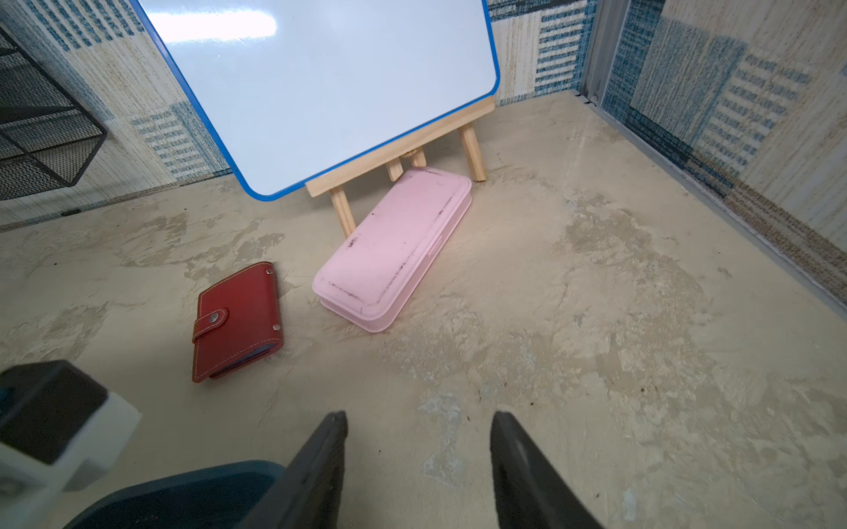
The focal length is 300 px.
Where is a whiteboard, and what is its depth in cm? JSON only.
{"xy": [310, 81], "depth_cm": 27.6}
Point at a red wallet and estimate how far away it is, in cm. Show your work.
Position in the image: (239, 324)
Edges: (194, 326), (280, 316)
Apparent size = sqrt((280 - 194)**2 + (326 - 316)**2) = 87 px
Real size ~ 8.6 cm
Distance = focal length * real size / apparent size = 300 * 8.6 / 87 = 29.7 cm
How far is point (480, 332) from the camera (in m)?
0.265
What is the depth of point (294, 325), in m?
0.301
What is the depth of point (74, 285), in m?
0.397
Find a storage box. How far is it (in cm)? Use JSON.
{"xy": [369, 278], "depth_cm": 28.2}
